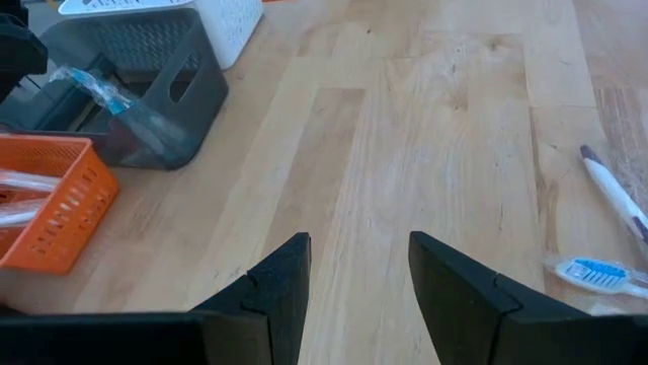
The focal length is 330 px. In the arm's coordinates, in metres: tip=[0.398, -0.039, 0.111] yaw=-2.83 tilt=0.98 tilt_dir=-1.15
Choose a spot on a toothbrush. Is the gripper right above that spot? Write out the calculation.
Toothbrush: at (597, 275)
Going straight down, the gripper lands at: (373, 325)
Offset right in the picture ≈ 0.128 m
Offset up in the picture ≈ 0.018 m
Picture right, in the arm's axes = (cos(yaw), sin(yaw)) = (cos(-2.83), sin(-2.83)) = (-0.952, -0.307)
Picture up, in the arm's axes = (-sin(yaw), cos(yaw)) = (0.307, -0.952)
Move = offset right · picture right + offset up · picture up = 0.128 · (-0.952, -0.307) + 0.018 · (0.307, -0.952) = (-0.116, -0.056) m
Goal = tip + move = (0.398, -0.039) + (-0.116, -0.056) = (0.282, -0.095) m
Distance to move = √((-0.116)² + (-0.056)²) = 0.129 m
Lined up (within 0.02 m)? 0.129 ≥ 0.02, so no
